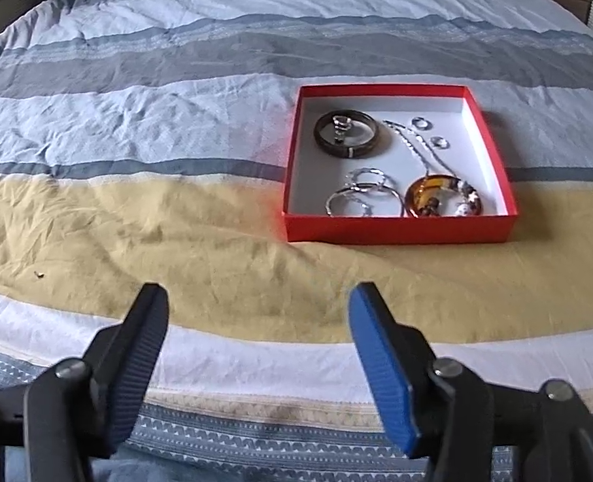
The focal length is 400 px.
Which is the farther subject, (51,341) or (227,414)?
(51,341)

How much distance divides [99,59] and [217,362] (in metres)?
0.645

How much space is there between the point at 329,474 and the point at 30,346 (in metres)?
0.257

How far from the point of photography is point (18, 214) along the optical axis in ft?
1.251

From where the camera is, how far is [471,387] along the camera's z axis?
0.075 m

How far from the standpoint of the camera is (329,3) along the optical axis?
726mm

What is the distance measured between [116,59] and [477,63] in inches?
24.64

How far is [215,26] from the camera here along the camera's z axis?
66.9 centimetres

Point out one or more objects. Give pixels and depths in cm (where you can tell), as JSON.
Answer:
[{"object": "silver chain", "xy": [416, 146]}, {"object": "red box", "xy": [396, 231], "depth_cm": 32.6}, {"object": "amber bangle", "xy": [445, 198]}, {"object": "dark bangle", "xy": [347, 133]}]

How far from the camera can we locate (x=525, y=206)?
352 millimetres

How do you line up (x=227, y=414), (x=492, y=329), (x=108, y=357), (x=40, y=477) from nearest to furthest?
(x=40, y=477) < (x=108, y=357) < (x=227, y=414) < (x=492, y=329)

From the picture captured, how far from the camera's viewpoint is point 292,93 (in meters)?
0.492

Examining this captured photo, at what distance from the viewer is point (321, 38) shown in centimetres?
60.4

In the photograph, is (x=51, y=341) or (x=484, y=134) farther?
(x=484, y=134)

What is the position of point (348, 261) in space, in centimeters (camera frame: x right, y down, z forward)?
(4.2, 1.7, 32.0)

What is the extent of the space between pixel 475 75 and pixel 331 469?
52.5cm

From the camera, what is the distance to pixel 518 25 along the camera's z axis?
65.4 centimetres

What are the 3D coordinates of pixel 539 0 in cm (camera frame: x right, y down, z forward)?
(68.5, -61.3, 79.8)
